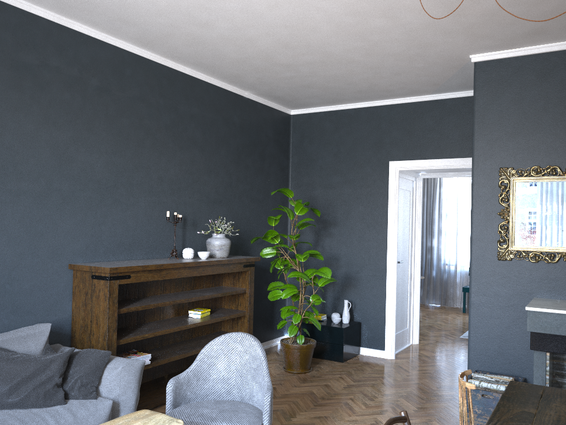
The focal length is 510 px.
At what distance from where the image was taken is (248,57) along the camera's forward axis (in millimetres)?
4609

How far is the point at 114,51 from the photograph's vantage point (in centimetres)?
425

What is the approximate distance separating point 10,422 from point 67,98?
2289 mm

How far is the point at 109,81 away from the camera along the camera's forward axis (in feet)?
13.8

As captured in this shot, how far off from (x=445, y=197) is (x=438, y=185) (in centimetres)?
27

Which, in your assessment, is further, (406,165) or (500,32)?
(406,165)

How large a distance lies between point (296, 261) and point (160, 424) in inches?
125

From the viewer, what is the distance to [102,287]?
3.71 m

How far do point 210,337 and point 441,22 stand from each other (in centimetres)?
349

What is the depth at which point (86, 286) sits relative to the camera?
3808mm

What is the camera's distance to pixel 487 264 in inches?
169

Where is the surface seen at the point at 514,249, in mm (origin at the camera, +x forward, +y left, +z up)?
(4150, -1889, -306)

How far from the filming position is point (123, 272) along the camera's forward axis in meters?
3.79

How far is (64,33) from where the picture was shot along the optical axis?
3847 mm

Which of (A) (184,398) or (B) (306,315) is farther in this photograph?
(B) (306,315)

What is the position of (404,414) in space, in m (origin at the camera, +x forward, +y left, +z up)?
(1.91, -0.46, -0.76)

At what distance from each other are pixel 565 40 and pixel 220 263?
339 cm

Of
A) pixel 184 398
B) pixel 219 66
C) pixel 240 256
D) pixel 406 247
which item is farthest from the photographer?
pixel 406 247

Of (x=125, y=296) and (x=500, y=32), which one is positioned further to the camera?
(x=125, y=296)

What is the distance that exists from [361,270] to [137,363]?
3373 mm

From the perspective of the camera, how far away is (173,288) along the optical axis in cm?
478

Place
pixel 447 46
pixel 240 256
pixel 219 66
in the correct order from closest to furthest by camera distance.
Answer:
1. pixel 447 46
2. pixel 219 66
3. pixel 240 256

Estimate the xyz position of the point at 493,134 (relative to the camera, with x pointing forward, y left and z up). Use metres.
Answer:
(4.30, -1.78, 0.66)
